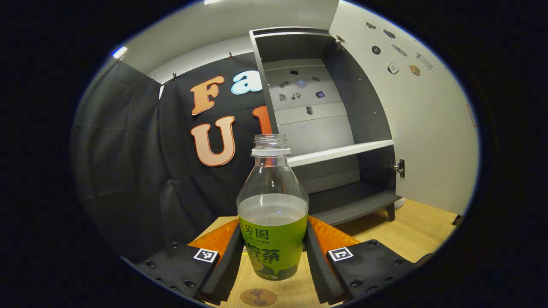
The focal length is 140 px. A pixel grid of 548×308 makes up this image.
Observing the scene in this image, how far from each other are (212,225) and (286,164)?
78.6 cm

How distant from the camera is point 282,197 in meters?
0.10

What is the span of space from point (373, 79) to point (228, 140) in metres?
0.77

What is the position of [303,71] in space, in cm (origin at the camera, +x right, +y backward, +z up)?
(16.5, -60.6, 51.8)

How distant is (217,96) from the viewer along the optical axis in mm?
776

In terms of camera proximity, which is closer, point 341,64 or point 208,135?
point 341,64

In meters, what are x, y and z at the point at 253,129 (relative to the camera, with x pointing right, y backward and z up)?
(-0.114, -0.744, 0.156)

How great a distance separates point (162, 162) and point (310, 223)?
38.68 inches

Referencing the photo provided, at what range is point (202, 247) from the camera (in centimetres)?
6.9

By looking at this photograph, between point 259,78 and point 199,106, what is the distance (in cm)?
45.3

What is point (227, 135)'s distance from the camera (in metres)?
0.75

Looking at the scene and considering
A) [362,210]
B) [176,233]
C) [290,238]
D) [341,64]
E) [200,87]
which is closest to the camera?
[290,238]

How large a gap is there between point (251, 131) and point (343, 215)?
633mm

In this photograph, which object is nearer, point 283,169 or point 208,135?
point 283,169

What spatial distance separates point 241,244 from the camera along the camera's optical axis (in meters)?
0.10

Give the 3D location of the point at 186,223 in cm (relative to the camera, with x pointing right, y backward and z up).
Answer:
(-61.1, -69.4, -54.4)

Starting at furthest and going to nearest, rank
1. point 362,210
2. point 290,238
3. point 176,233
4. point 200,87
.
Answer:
point 200,87 > point 176,233 > point 362,210 > point 290,238

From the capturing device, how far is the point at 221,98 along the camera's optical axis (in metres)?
0.77

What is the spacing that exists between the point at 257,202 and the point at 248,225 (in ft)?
0.08

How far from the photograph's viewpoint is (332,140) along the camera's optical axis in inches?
23.21

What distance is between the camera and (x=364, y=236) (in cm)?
30.3

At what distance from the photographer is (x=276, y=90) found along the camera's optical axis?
61.3cm

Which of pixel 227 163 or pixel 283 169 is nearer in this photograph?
pixel 283 169
